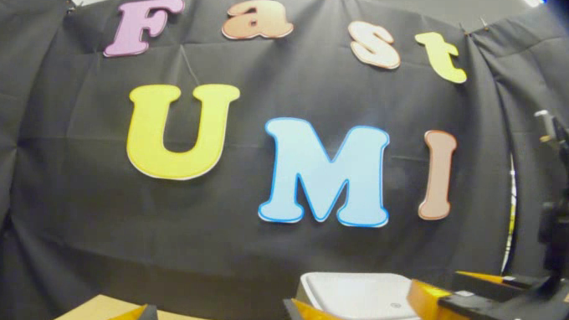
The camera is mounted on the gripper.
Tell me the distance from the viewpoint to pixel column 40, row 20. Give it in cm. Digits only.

66.4

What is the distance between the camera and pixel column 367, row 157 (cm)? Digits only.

79.5

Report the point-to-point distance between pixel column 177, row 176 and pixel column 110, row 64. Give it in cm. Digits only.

56.7

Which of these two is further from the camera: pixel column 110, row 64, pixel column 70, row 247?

pixel column 110, row 64

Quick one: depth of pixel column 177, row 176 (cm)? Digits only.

73.3

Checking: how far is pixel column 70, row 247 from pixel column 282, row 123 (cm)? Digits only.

84.0

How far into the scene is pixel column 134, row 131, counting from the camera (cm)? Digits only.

74.0

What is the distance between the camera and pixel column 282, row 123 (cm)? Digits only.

79.0

